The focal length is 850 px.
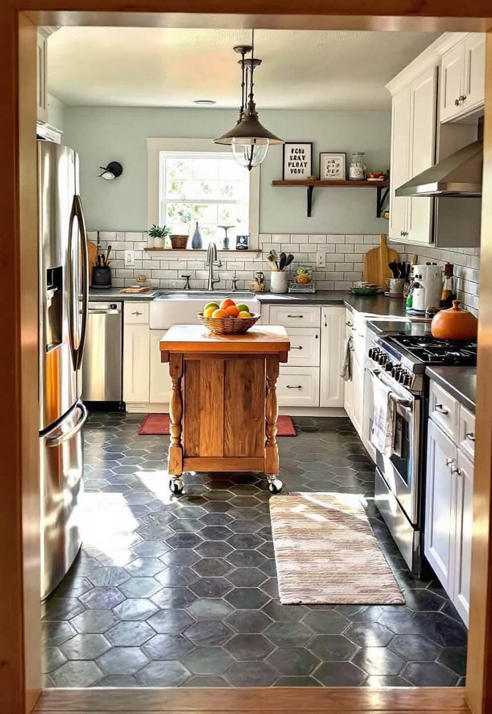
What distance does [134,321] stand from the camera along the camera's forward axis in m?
6.97

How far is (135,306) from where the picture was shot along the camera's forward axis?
22.9 ft

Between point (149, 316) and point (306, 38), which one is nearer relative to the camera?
point (306, 38)

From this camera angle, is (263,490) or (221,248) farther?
(221,248)

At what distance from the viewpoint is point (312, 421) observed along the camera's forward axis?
272 inches

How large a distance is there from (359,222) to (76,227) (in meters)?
4.20

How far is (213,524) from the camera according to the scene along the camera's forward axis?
446 cm

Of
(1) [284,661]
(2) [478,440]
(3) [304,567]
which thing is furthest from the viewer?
(3) [304,567]

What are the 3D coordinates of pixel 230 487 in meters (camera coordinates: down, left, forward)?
(0.79, 0.09, 5.14)

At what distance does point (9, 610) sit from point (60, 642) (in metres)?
1.29

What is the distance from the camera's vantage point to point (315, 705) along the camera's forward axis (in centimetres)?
213

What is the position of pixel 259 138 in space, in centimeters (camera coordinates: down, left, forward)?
(-128, -8, 500)

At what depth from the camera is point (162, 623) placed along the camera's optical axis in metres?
3.32

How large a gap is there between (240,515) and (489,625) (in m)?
2.68

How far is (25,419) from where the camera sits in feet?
6.43

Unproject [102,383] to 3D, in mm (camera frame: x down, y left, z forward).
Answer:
(219, 1186, 7031)

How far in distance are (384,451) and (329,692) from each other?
7.14 feet

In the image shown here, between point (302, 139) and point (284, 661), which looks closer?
point (284, 661)

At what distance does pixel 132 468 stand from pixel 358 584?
217cm

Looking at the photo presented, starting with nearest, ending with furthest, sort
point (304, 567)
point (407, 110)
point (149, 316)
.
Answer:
point (304, 567) → point (407, 110) → point (149, 316)

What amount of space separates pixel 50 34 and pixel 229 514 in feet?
9.05

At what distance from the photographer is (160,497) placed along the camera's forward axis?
4.89 metres

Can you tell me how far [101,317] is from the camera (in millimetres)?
6934
